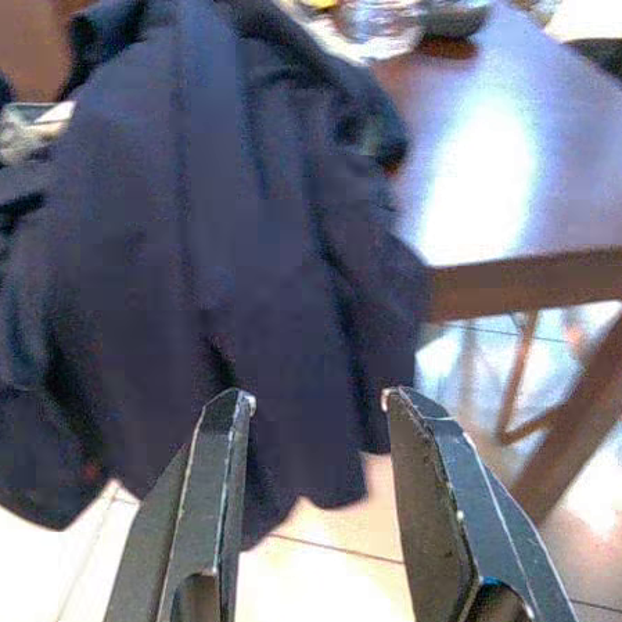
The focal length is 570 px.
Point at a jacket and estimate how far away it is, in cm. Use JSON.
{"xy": [198, 245], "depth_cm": 27.3}
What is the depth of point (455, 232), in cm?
36.3
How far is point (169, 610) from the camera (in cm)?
6.4
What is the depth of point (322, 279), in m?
0.288
